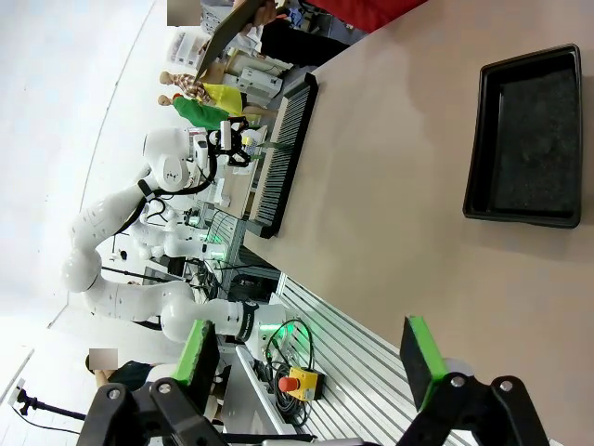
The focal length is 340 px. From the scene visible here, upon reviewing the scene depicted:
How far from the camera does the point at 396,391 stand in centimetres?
57.3

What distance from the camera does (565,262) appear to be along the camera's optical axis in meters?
0.233

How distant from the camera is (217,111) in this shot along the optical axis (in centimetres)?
440.4

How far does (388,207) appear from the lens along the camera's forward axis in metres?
0.503

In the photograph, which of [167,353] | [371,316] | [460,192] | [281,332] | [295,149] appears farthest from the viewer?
[167,353]

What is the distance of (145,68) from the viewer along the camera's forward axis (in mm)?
4377

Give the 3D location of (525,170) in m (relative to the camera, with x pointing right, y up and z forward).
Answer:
(0.231, 0.061, 0.281)

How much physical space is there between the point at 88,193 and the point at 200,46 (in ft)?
9.442

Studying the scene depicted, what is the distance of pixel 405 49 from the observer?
54.2 centimetres

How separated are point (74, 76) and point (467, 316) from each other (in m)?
5.661

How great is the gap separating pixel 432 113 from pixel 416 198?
0.132 metres

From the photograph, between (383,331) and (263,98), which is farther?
(263,98)

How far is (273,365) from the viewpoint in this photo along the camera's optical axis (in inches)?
39.96

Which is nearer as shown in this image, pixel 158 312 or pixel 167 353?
pixel 158 312

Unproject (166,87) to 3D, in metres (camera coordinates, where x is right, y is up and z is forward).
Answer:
(-2.046, 2.209, 4.586)

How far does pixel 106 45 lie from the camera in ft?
13.127

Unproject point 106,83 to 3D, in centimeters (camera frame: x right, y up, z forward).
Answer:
(-294.9, 225.4, 418.2)

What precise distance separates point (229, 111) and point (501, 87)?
4.211 m

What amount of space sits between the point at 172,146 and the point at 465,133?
740 mm

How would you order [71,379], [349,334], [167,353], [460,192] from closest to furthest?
[460,192], [349,334], [71,379], [167,353]

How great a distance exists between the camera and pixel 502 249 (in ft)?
0.997

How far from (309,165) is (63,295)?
5576 mm

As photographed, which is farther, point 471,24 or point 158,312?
point 158,312
